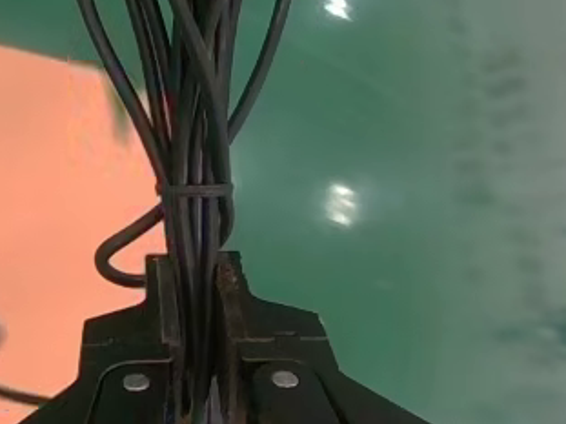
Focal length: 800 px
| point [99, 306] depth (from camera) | 49 cm |
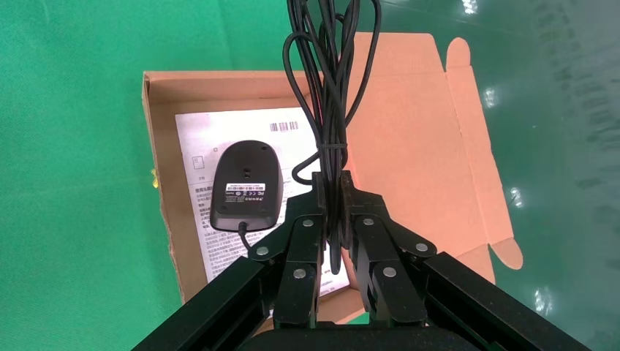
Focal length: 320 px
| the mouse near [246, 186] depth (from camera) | 27 cm |
